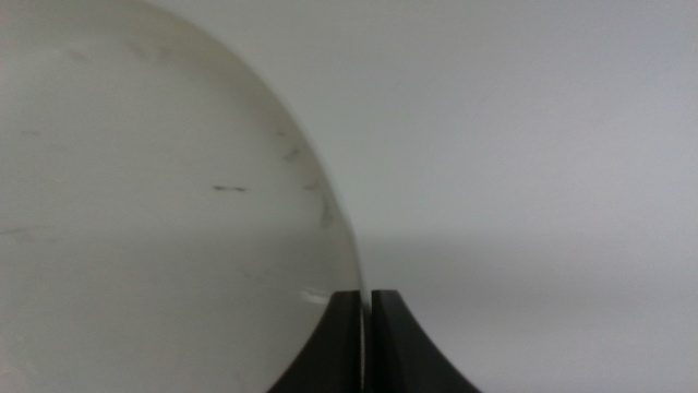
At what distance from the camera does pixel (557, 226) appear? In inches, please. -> ~6.5 in
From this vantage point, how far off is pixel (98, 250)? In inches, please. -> ~6.0 in
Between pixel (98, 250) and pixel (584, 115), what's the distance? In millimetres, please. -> ~162 mm
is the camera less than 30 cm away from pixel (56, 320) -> Yes
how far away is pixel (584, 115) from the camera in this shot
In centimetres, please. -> ~16.5 cm
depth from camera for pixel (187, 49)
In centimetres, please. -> ~15.8 cm
